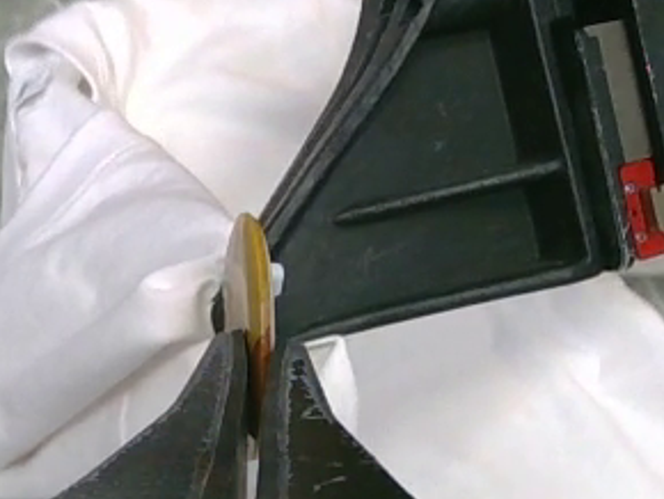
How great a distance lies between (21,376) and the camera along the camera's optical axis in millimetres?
200

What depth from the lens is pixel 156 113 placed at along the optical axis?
0.386 m

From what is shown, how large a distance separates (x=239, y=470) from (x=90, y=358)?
10.7 centimetres

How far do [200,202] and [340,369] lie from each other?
0.050 m

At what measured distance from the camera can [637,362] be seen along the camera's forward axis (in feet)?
1.253

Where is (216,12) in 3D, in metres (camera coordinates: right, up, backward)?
(-0.055, 0.112, -0.424)

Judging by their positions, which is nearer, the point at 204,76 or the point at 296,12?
the point at 204,76

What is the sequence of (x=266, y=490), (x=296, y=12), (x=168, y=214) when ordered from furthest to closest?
(x=296, y=12)
(x=168, y=214)
(x=266, y=490)

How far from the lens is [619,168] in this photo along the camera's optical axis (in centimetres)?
18.1

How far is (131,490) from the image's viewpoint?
0.275ft

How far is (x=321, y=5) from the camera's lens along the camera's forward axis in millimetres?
435

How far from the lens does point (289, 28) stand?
1.401 ft

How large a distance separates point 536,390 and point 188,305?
0.221 meters

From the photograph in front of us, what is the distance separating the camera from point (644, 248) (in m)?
0.183

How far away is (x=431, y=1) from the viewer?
180mm

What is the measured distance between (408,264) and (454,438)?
0.573 ft

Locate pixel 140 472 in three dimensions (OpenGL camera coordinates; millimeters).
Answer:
(-19, -22, -89)

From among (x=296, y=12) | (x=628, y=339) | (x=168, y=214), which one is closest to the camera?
(x=168, y=214)

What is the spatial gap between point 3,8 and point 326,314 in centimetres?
28.0

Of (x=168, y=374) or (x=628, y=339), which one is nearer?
(x=168, y=374)

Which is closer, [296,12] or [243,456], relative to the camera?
[243,456]

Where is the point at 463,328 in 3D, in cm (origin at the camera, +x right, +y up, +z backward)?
(5.4, -3.3, -37.4)

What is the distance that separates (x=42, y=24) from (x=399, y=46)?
0.825ft
